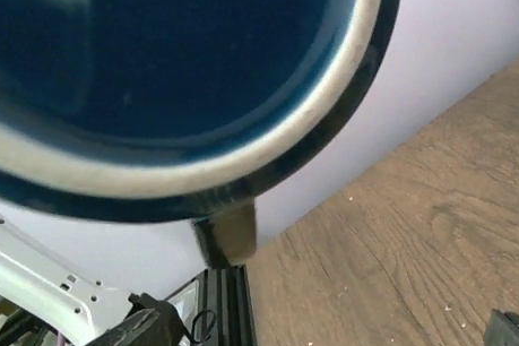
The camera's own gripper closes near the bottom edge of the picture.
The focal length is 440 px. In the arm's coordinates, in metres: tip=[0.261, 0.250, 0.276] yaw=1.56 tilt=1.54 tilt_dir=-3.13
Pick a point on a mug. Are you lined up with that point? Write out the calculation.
Mug: pixel (162, 59)
Going straight down, the gripper lands at: (327, 337)
Offset right in the image ≈ 0.011 m (measured parallel to the ground, though from here the point appears left of the landing spot)
Offset up in the image ≈ -0.003 m
Image right, in the arm's axes = (cos(yaw), sin(yaw)) = (cos(1.56), sin(1.56)) = (0.011, 1.000)
Image up, in the arm's axes = (-sin(yaw), cos(yaw)) = (-1.000, 0.011)
Move = offset right * image right + offset up * image up = 0.011 * (0.011, 1.000) + (-0.003) * (-1.000, 0.011) = (0.003, 0.011) m
New position = tip + move = (0.261, 0.250) + (0.003, 0.011) = (0.264, 0.261) m
Distance to move = sqrt(0.003^2 + 0.011^2) = 0.011 m
Lined up (within 0.02 m)? 0.011 < 0.02, so yes
